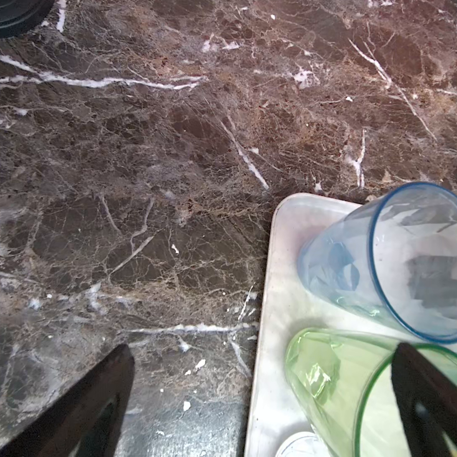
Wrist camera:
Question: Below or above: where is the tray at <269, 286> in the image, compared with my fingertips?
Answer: Above.

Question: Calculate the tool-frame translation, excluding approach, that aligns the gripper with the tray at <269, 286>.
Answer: 0.008 m right / 0.104 m down.

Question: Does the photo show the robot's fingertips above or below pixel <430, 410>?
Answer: Above.

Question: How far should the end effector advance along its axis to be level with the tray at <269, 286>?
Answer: 0.142 m.

